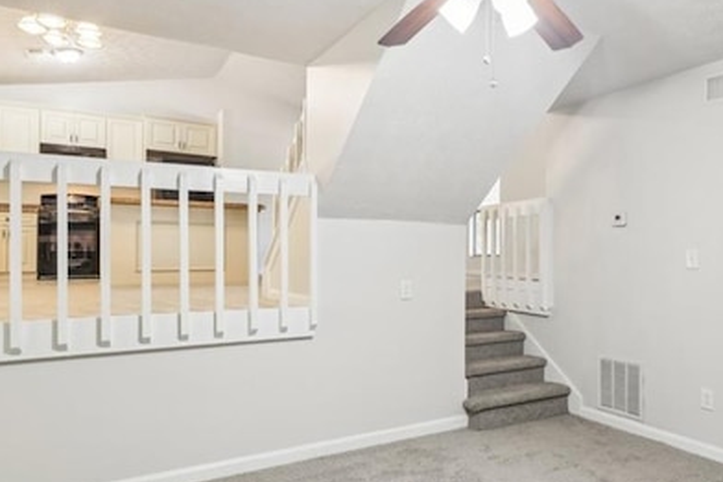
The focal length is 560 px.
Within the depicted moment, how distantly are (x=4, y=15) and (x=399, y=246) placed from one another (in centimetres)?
360

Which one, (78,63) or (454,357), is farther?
(78,63)

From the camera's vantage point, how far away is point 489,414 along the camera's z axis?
12.4ft

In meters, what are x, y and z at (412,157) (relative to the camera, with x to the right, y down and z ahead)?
(0.32, -0.50, 3.34)

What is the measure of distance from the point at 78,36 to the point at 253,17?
2987 mm

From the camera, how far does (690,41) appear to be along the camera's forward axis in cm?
283

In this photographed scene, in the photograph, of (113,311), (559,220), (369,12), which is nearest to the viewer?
(369,12)

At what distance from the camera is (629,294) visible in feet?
11.9

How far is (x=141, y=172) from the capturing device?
3049 millimetres

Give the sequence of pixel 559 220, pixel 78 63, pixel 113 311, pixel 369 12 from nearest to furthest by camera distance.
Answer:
pixel 369 12 → pixel 113 311 → pixel 559 220 → pixel 78 63

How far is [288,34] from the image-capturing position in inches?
126

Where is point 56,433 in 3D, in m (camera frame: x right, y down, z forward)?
(-1.43, 0.92, 2.86)

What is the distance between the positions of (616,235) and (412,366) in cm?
169

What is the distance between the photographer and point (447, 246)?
3.91m

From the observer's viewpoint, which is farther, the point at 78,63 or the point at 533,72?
the point at 78,63

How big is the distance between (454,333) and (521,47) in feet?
6.51

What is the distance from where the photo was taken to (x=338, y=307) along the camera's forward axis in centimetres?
352

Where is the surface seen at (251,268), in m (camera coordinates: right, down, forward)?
(-0.60, 0.16, 3.25)

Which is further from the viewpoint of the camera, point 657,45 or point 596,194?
point 596,194

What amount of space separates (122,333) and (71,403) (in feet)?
1.27

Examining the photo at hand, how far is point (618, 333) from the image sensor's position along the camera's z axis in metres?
3.71

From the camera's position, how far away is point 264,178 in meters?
3.34

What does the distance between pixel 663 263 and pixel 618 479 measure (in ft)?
4.55
